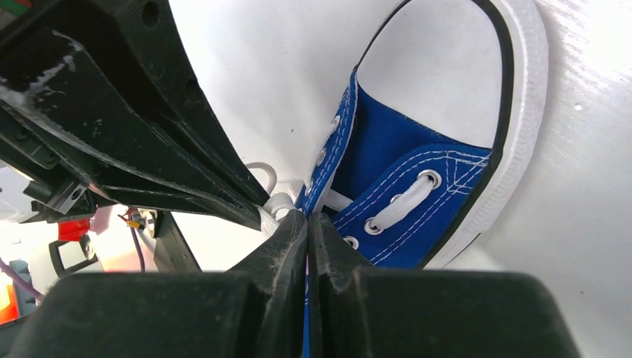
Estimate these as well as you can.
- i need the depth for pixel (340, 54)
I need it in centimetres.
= 20.0
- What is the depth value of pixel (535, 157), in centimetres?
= 13.6
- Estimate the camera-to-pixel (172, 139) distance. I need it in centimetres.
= 12.9
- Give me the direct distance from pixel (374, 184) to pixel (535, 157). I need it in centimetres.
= 6.9
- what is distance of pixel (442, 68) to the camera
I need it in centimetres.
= 14.1
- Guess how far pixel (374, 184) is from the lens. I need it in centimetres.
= 15.7
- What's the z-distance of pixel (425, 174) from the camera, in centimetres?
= 14.7
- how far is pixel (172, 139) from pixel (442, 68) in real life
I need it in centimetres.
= 11.9
